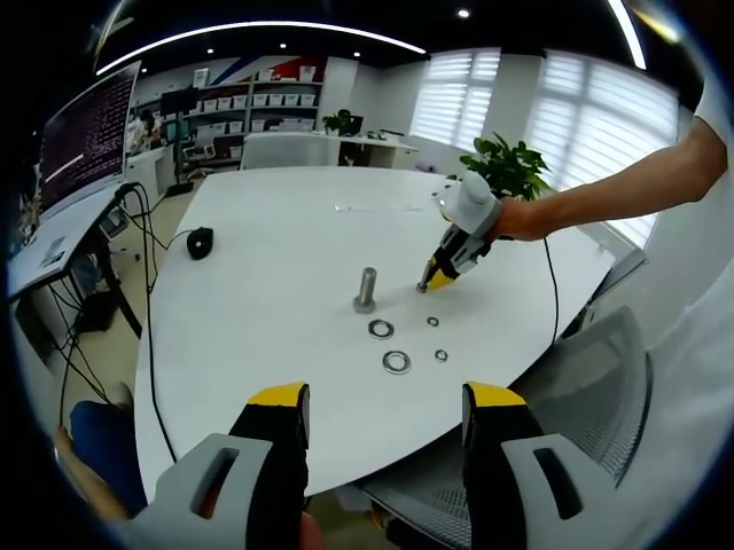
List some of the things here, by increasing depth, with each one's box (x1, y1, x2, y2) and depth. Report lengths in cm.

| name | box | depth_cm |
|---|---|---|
| small metal nut | [368, 320, 395, 340] | 33.8 |
| large silver bolt | [353, 267, 377, 314] | 35.4 |
| black computer mouse | [187, 227, 213, 260] | 37.5 |
| green potted plant | [460, 133, 549, 201] | 86.0 |
| white storage bin | [218, 97, 233, 110] | 264.9 |
| white storage bin | [233, 95, 247, 109] | 277.0 |
| white storage bin | [252, 94, 268, 107] | 295.2 |
| white storage bin | [284, 94, 299, 107] | 322.8 |
| white storage bin | [300, 94, 315, 107] | 334.6 |

